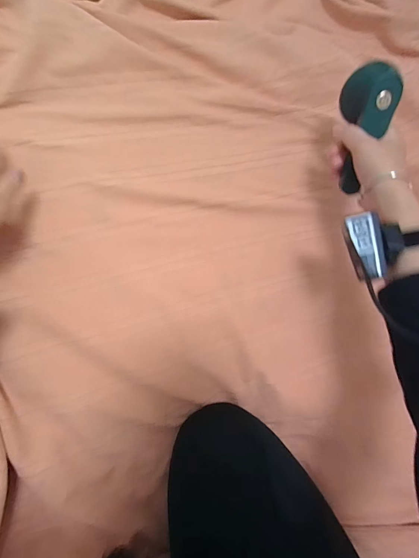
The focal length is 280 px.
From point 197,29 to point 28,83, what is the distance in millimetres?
246

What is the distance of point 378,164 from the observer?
31.9cm

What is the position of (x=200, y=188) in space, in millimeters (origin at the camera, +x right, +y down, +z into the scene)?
(-13, -131, 411)

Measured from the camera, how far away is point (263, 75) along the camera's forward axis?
432mm

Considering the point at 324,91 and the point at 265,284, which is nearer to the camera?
the point at 265,284

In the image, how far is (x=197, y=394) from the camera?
392 millimetres

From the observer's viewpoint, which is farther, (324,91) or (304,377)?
(324,91)

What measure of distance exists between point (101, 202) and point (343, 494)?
53.6 centimetres

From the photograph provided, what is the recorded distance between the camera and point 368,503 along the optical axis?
0.40 m

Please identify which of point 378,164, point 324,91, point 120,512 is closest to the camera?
point 378,164

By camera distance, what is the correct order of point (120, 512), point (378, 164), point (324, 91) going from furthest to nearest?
1. point (324, 91)
2. point (120, 512)
3. point (378, 164)

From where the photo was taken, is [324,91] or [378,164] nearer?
[378,164]

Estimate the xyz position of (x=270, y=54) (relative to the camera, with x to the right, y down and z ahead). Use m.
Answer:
(0.093, -0.344, 0.434)

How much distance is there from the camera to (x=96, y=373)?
34.5 cm

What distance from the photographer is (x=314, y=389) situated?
0.40 metres

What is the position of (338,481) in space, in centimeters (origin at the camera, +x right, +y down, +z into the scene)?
(18.7, 29.2, 41.0)

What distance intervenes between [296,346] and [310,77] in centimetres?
42.0

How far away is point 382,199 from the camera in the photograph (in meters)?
0.31

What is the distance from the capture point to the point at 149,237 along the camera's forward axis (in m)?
0.39

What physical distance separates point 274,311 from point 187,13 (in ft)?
1.50

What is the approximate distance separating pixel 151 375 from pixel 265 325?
17.0 cm

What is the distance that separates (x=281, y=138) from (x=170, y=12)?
24.1cm

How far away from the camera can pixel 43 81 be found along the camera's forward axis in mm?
375
